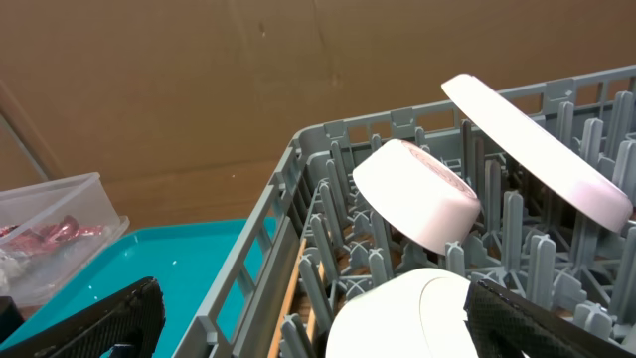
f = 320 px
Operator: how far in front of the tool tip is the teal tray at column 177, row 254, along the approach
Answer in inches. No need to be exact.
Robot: 11 in
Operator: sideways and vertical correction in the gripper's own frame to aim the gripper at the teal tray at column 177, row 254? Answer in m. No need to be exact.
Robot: Left: 0.19 m, then down: 0.21 m
